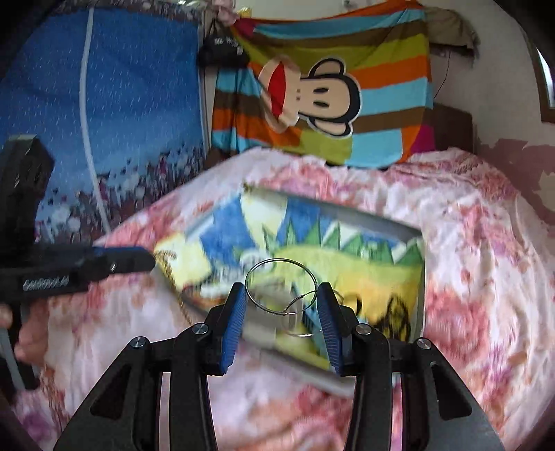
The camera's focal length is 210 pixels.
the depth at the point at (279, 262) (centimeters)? 30.1 cm
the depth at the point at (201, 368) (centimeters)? 5.9 cm
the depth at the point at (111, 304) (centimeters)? 22.6 cm
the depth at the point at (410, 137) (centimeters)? 91.1 cm
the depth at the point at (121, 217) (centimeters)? 77.0 cm
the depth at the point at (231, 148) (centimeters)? 121.7 cm
